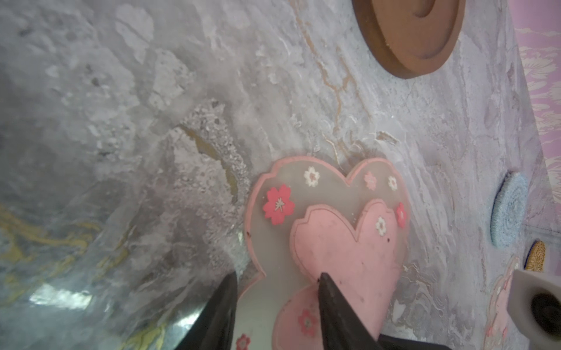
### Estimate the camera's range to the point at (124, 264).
7.6 centimetres

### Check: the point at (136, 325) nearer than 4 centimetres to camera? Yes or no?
no

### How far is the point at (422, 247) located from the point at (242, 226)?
17.9 centimetres

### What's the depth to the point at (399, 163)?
15.0 centimetres

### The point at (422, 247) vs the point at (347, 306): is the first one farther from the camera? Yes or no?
yes

